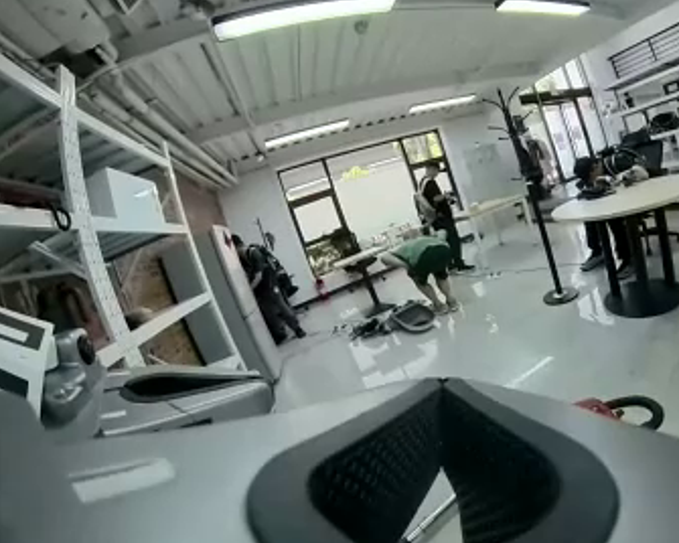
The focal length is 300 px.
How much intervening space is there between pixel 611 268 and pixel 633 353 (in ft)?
2.40

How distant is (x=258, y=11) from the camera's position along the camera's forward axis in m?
1.47

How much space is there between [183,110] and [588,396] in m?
4.09

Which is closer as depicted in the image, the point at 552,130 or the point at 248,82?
the point at 248,82

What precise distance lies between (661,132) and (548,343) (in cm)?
299.0

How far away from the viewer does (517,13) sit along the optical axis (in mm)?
2180

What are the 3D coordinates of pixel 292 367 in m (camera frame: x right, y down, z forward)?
(-0.472, 0.922, 3.053)

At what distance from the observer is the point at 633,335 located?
1109 millimetres

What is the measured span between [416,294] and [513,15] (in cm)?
347.0

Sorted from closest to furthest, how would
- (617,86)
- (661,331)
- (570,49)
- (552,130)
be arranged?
(661,331) → (617,86) → (570,49) → (552,130)

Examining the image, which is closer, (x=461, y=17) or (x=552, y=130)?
(x=461, y=17)

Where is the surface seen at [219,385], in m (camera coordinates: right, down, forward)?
(-0.079, 0.073, 0.202)

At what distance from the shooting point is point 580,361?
3.968 ft

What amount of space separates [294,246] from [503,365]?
4235mm

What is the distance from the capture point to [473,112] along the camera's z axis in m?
4.35

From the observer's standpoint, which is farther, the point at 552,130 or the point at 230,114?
the point at 552,130

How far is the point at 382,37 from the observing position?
8.322 ft

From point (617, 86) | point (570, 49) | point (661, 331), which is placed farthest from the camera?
point (570, 49)

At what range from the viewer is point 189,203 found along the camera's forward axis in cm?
391.7

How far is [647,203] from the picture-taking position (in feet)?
2.97

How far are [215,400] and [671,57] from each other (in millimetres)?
4217

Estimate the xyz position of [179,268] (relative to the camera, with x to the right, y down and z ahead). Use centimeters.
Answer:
(-134.9, -0.8, 263.6)

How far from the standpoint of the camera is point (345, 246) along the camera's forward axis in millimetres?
5026
